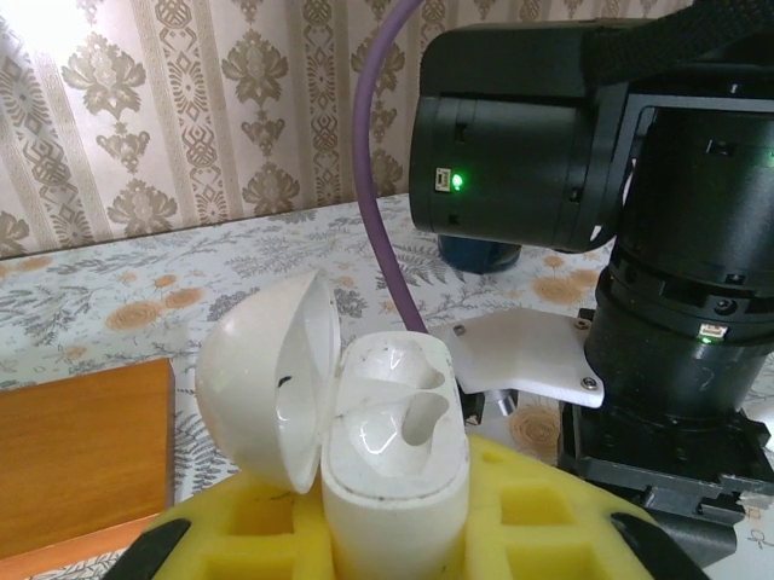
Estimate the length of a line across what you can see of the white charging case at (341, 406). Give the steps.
Real size ≈ 4.4 cm
Endpoints: (242, 300), (460, 532)
Apparent size = √((460 - 242)² + (532 - 300)²) = 318 px
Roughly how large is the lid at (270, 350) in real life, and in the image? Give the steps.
Real size ≈ 3.0 cm
Endpoints: (245, 470), (285, 279)
Apparent size = √((285 - 245)² + (470 - 279)²) = 195 px
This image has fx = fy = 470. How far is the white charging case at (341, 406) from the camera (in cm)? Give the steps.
Distance = focal length · real size / apparent size = 470 · 4.4 / 318 = 6.5 cm
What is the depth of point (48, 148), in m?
0.450
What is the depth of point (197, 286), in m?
0.427
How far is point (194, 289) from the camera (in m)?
0.423
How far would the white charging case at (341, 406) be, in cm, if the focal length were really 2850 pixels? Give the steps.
Distance = focal length · real size / apparent size = 2850 · 4.4 / 318 = 39.4 cm
